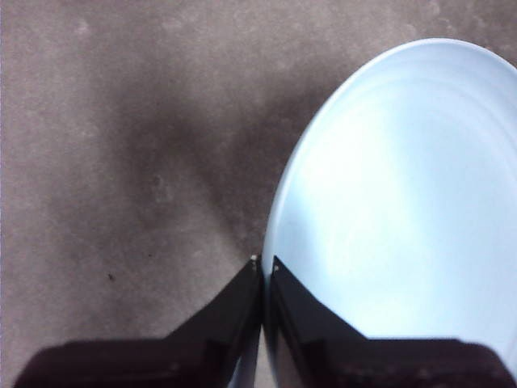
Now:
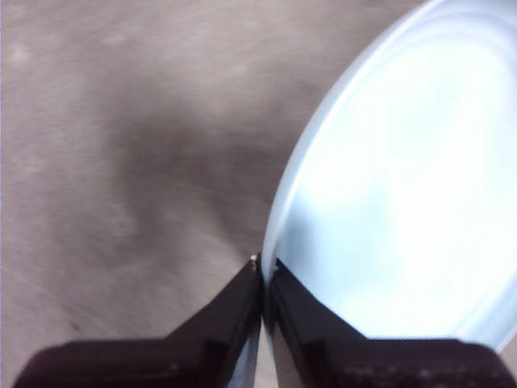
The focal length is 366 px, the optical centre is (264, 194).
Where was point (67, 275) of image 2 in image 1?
[110, 232]
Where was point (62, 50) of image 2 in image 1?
[119, 30]
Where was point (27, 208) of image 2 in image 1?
[78, 169]
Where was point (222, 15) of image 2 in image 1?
[266, 15]
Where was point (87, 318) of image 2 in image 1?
[125, 272]
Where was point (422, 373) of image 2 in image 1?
on the gripper
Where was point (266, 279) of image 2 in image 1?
on the gripper
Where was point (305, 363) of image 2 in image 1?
on the gripper
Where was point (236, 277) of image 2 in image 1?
on the gripper
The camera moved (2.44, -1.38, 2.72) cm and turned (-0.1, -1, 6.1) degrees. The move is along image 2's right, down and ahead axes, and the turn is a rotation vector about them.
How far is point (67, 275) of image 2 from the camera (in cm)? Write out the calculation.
Same point in image 1: (110, 232)
Lens distortion: small
Without the rotation = (110, 232) rotated by (0.1, 1, -6.1) degrees = (122, 247)
Shift in x = 122 − 67 = 55 px
Pixels from centre = 122 − 264 = -142 px
Depth = (focal length × move right − pixels from centre × move ahead) ÷ shift = (366 × 2.44 − (-142) × 2.72) ÷ 55 = (893.04 − (-386.24)) ÷ 55 = 1279.28 ÷ 55 = 23.3 cm
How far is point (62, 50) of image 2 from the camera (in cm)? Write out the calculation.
Same point in image 1: (119, 30)
Lens distortion: small
Without the rotation = (119, 30) rotated by (0.1, 1, -6.1) degrees = (110, 46)
Shift in x = 110 − 62 = 48 px
Pixels from centre = 110 − 264 = -154 px
Depth = (focal length × move right − pixels from centre × move ahead) ÷ shift = (366 × 2.44 − (-154) × 2.72) ÷ 48 = (893.04 − (-418.88)) ÷ 48 = 1311.92 ÷ 48 = 27.3 cm
